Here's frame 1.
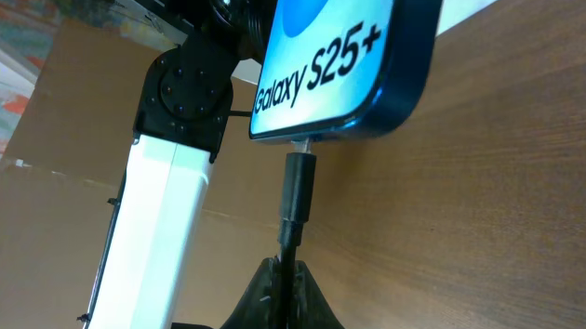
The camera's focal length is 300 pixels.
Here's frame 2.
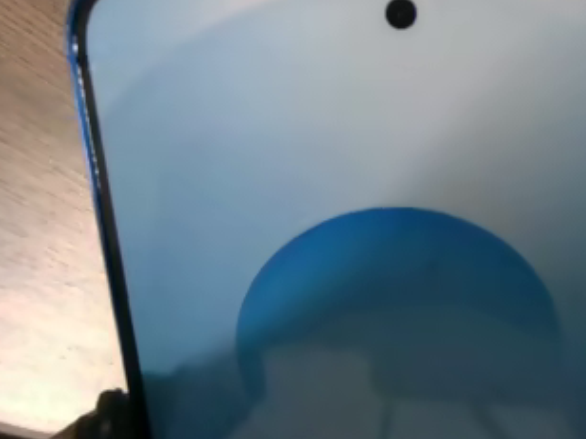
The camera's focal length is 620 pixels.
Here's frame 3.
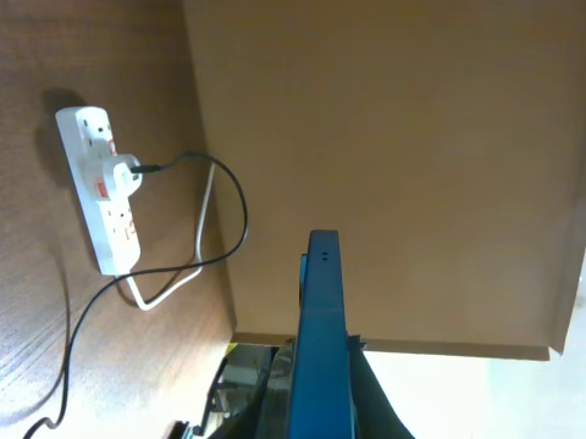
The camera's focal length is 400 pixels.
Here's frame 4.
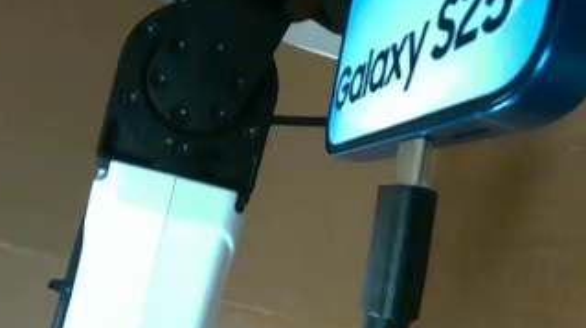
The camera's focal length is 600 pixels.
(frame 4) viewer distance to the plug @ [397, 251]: 8.5 cm.
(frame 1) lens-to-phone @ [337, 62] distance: 6.3 cm.
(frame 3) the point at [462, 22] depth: 67.4 cm.
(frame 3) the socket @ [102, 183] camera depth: 45.7 cm.
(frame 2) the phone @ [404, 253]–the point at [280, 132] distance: 2.1 cm.
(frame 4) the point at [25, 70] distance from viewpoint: 85.9 cm.
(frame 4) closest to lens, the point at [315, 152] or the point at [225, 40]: The point at [225, 40].
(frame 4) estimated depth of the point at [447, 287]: 77.5 cm.
